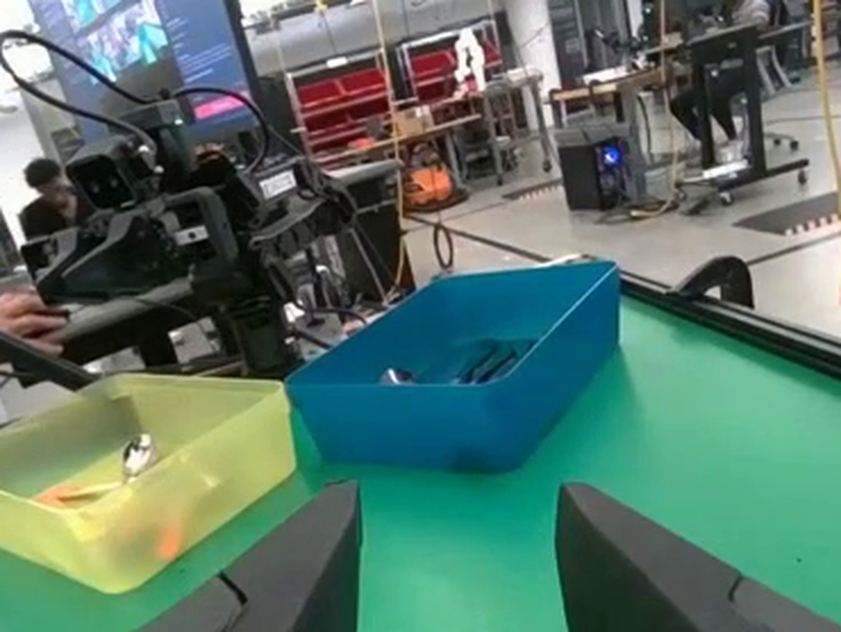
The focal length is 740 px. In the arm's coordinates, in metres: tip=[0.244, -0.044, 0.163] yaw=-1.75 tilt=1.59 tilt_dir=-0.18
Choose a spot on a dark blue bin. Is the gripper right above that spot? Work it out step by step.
Dark blue bin: pixel (455, 398)
Spot straight below the gripper: below the picture
Error right in the picture ≈ 0.005 m
Error up in the picture ≈ 0.365 m
Picture right, in the arm's axes = (cos(yaw), sin(yaw)) = (cos(-1.75), sin(-1.75)) = (-0.178, -0.984)
Picture up, in the arm's axes = (-sin(yaw), cos(yaw)) = (0.984, -0.178)
Move = error right × picture right + error up × picture up = 0.005 × (-0.178, -0.984) + 0.365 × (0.984, -0.178) = (0.358, -0.070) m
Target = tip + move = (0.244, -0.044) + (0.358, -0.070) = (0.602, -0.114) m
Length of the move = √(0.358² + (-0.070)²) = 0.365 m
Lined up (within 0.02 m)? 0.365 ≥ 0.02, so no
